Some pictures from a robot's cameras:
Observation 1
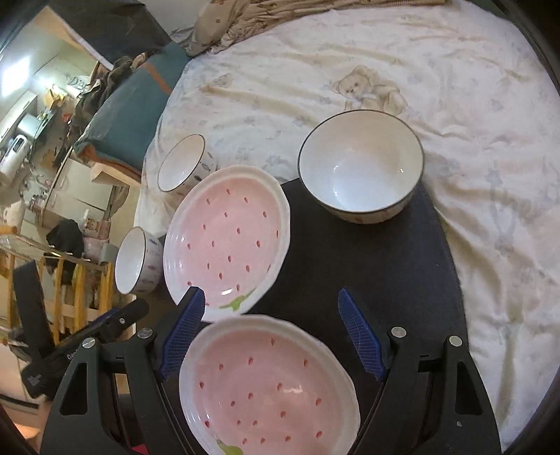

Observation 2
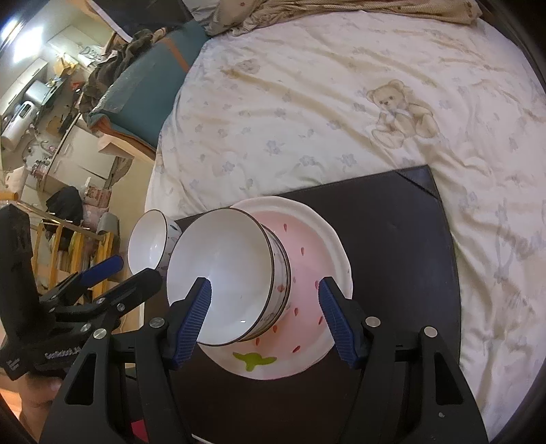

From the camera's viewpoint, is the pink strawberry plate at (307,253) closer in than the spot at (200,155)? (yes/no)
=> Yes
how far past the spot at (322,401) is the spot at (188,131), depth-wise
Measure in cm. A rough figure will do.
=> 26 cm
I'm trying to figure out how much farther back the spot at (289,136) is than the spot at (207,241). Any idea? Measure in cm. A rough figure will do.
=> 13 cm
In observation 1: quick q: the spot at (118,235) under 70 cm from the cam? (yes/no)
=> No
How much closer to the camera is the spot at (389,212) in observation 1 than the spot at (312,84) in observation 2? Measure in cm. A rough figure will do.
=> 17 cm
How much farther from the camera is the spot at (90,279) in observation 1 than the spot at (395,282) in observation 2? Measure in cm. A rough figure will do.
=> 124 cm
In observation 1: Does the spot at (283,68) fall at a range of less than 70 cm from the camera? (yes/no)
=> Yes
